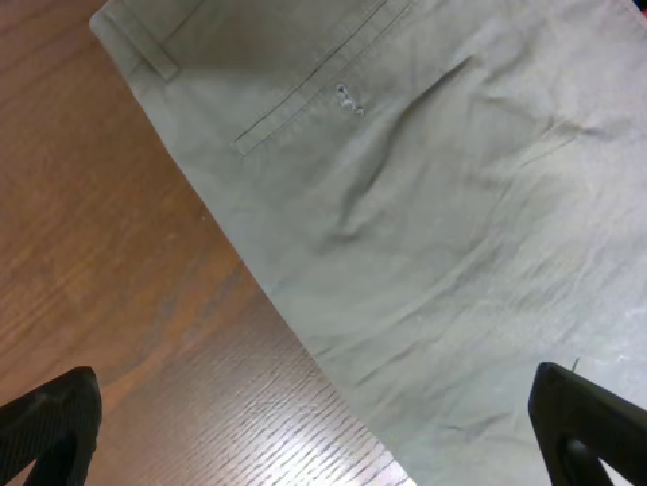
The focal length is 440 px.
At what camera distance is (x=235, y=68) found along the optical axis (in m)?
0.250

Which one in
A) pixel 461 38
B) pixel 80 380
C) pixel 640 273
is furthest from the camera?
pixel 640 273

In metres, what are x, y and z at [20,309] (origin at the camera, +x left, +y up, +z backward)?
(0.198, -0.044, -0.278)

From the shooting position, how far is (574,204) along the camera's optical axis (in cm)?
26.2

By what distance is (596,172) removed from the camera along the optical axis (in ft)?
0.855

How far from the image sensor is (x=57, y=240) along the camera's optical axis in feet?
0.914

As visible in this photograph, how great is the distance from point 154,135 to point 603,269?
29.4 centimetres

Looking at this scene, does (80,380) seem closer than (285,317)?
Yes

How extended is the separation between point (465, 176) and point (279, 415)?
0.194 m

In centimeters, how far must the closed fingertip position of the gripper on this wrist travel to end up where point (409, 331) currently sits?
18.2

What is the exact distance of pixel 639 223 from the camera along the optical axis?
26.9 centimetres

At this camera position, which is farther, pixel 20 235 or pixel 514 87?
pixel 20 235

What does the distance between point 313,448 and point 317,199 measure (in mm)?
169

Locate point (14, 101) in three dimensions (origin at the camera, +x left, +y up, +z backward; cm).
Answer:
(20.0, 9.1, -27.4)

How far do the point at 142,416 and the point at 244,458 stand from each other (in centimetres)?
7.4

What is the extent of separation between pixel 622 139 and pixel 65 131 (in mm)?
343

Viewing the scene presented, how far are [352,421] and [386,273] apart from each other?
0.363 feet

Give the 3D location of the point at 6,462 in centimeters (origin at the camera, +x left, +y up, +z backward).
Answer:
(5.0, -3.5, -6.7)

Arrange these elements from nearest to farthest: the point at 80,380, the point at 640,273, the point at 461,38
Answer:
the point at 80,380
the point at 461,38
the point at 640,273

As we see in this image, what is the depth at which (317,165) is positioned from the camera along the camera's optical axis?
253 millimetres

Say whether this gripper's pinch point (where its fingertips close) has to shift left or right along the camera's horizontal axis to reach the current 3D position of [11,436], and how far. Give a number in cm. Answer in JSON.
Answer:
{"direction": "left", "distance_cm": 4.7}

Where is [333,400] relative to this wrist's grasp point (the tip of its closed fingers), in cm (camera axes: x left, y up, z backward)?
(-0.9, -7.1, -20.0)

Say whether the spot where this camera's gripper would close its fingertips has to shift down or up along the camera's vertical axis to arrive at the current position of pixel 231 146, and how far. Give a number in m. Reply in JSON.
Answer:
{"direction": "up", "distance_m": 0.091}

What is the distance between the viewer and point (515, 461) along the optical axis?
0.282m

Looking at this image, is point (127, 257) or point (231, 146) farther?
point (127, 257)

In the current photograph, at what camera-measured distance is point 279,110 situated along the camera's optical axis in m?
0.251

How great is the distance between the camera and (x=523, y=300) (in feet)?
0.874
